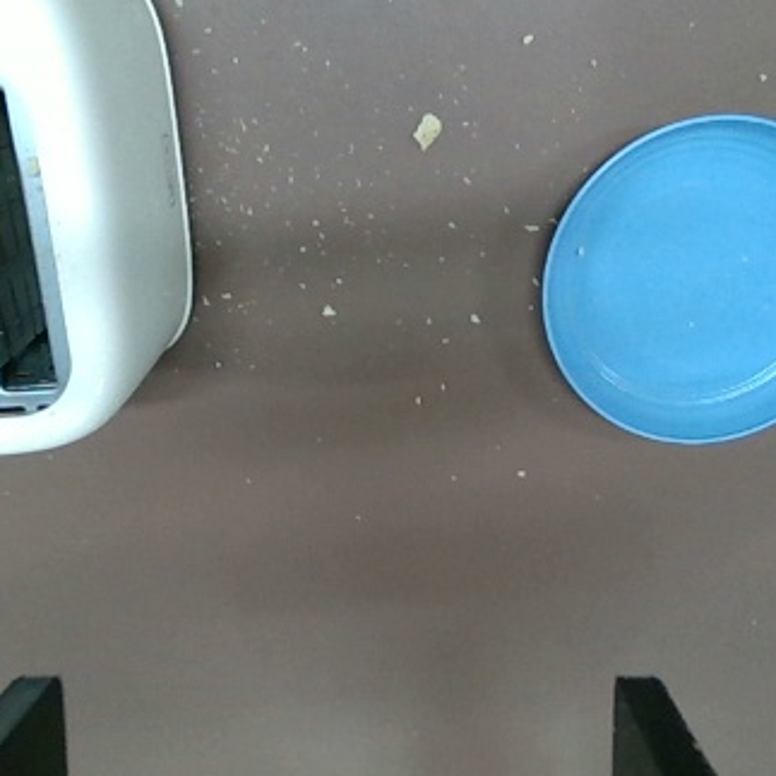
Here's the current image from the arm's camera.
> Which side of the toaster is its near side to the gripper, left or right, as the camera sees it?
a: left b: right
b: right
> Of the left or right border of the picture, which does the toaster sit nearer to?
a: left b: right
a: left
